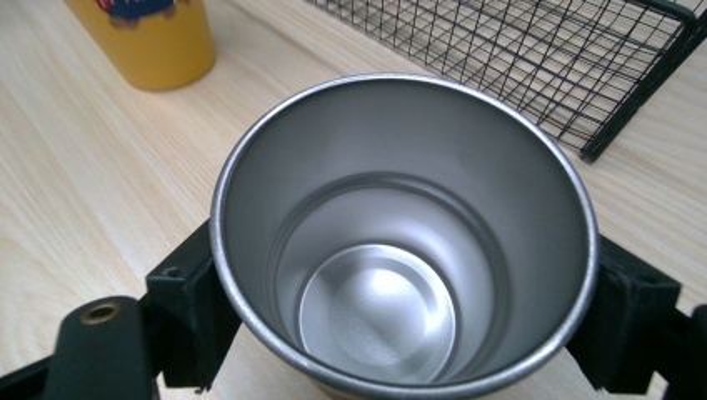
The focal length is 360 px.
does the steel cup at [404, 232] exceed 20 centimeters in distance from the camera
Nope

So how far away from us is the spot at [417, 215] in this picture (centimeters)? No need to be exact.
12 centimeters

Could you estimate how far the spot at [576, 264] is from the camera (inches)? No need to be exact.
3 inches

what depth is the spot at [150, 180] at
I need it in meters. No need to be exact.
0.18 meters

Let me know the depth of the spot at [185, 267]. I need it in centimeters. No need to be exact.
7 centimeters

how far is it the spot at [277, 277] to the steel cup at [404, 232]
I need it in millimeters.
45 millimeters

